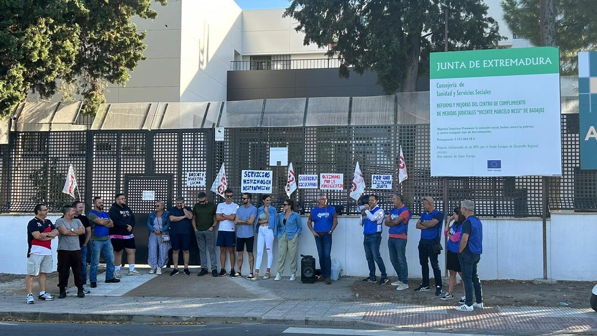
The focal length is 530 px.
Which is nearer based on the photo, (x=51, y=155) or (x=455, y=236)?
(x=455, y=236)

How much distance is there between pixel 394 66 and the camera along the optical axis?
1752 centimetres

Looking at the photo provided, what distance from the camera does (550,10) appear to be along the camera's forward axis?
14.5 metres

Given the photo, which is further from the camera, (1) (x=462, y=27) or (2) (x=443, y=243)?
(1) (x=462, y=27)

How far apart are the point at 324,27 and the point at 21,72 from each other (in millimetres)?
10122

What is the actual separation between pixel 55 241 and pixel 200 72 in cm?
1498

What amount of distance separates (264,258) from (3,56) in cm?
733

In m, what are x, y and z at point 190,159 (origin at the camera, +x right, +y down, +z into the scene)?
(-2.60, -0.20, 12.67)

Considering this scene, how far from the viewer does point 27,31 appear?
37.4ft

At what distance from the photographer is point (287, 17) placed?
31.4 m

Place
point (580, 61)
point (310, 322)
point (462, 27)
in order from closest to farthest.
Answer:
1. point (310, 322)
2. point (580, 61)
3. point (462, 27)

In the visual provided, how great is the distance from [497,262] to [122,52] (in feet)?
35.5

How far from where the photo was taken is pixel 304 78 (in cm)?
2916

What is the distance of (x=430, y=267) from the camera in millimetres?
11461

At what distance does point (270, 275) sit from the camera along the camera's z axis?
11914mm

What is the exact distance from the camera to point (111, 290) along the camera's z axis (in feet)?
34.3

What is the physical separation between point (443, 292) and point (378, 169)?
3147 mm

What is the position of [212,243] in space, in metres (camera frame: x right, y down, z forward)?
(-1.95, 1.71, 11.94)

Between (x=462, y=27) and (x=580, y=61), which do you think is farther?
(x=462, y=27)

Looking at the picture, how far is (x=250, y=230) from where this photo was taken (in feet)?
38.2

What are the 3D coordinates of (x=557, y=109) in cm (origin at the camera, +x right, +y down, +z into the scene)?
(522, -118, 1056)

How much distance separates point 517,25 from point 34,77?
52.9 ft

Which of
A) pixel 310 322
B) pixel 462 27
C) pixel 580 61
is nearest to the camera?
pixel 310 322
